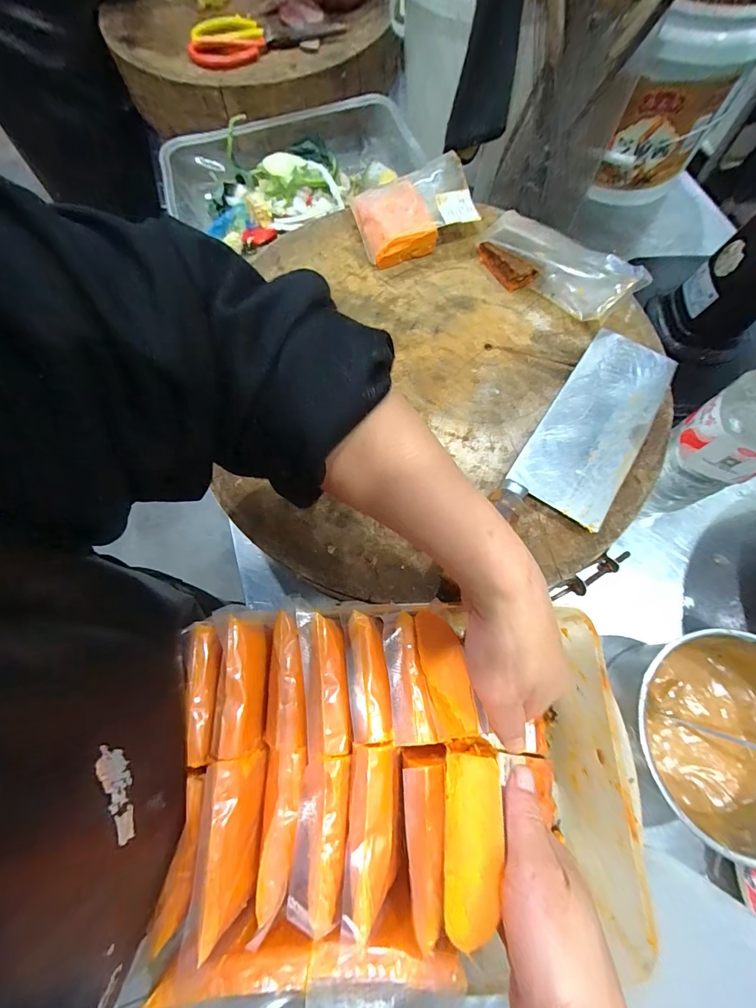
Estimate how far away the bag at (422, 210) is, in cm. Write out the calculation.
Endpoints: (361, 240), (469, 188)
Physical size ≈ 13.1 cm
Size in pixels = √((469 - 361)² + (240 - 188)²) = 120 px
Focal length ≈ 400 px
Distance from the camera = focal length × physical size / size in pixels = 400 × 13.1 / 120 = 43.7 cm
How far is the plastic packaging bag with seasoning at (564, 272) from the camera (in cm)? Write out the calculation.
Endpoints: (480, 237), (622, 299)
Physical size ≈ 16.1 cm
Size in pixels = √((622 - 480)² + (299 - 237)²) = 155 px
Distance from the camera = focal length × physical size / size in pixels = 400 × 16.1 / 155 = 41.5 cm
